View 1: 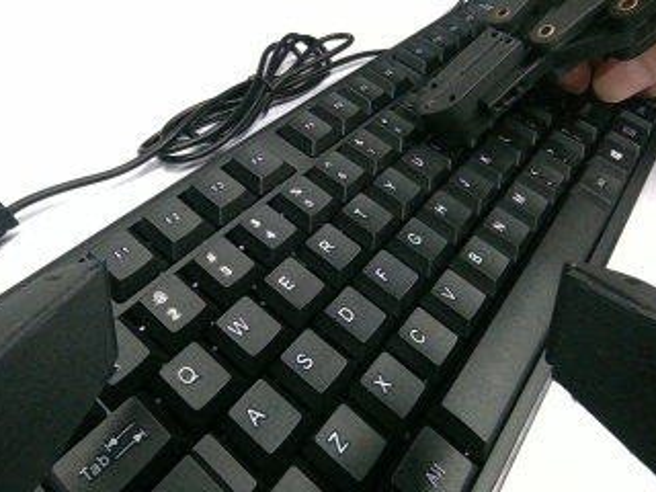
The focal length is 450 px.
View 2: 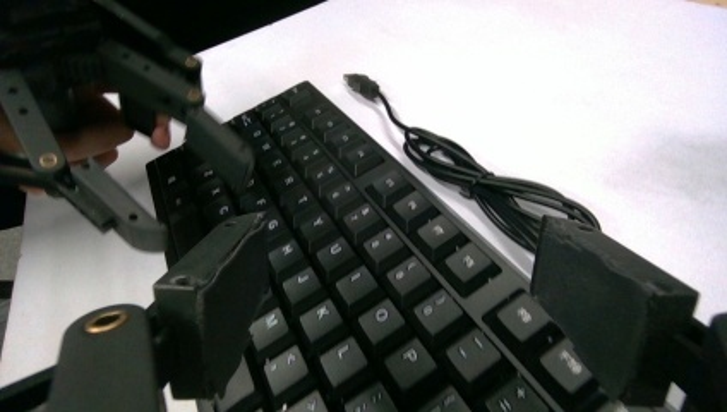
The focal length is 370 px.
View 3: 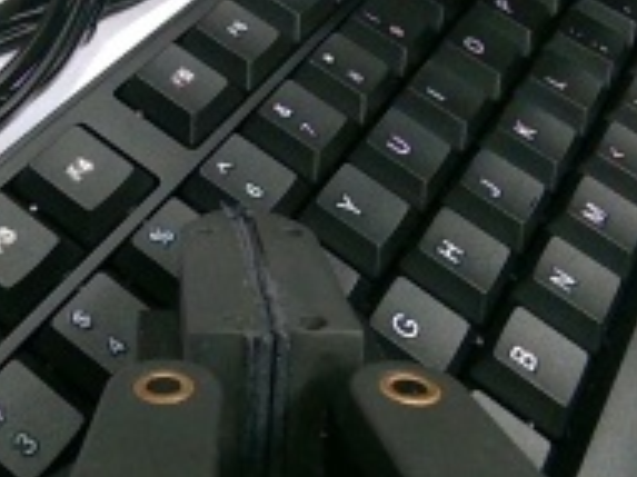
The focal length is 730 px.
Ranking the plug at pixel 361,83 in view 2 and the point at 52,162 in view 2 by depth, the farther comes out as the plug at pixel 361,83 in view 2.
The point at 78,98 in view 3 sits 13 centimetres from the camera.
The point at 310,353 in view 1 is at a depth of 12 centimetres.
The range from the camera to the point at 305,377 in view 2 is 13 centimetres.
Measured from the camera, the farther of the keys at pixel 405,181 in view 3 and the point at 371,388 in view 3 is the keys at pixel 405,181 in view 3.
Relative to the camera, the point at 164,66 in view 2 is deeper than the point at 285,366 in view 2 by 5 centimetres.
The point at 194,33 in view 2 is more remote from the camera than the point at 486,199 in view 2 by 29 centimetres.
